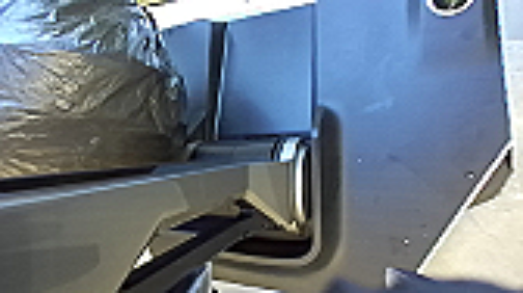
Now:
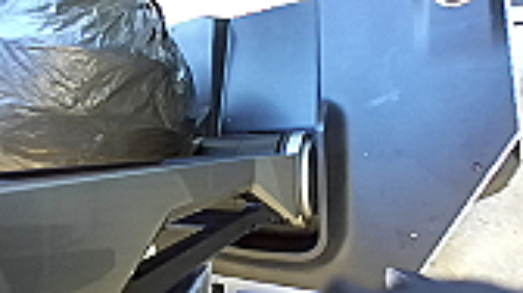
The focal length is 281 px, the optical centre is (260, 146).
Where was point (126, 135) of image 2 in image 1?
[120, 142]
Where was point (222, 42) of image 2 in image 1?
[219, 45]
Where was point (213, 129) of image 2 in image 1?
[209, 132]
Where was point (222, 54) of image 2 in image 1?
[219, 57]
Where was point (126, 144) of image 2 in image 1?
[120, 148]
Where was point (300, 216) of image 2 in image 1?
[294, 222]
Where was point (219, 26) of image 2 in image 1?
[216, 29]
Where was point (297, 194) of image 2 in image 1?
[291, 201]
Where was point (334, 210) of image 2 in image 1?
[328, 216]
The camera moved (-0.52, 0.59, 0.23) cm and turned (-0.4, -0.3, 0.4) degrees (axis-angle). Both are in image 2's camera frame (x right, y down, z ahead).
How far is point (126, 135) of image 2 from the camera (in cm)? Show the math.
In image 1: (120, 142)
Lens distortion: small
With the camera's turn undone = (120, 142) rotated by (0.4, 0.3, -0.4) degrees = (122, 141)
Parallax in y = 141 - 135 = 6 px, too small to triangulate
Estimated depth ~ 28.8 cm
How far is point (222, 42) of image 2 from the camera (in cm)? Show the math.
In image 1: (219, 45)
Lens distortion: small
With the camera's turn undone = (219, 45) rotated by (0.4, 0.3, -0.4) degrees = (220, 43)
Parallax in x = 220 - 222 = -2 px, too small to triangulate
Estimated depth ~ 53.6 cm
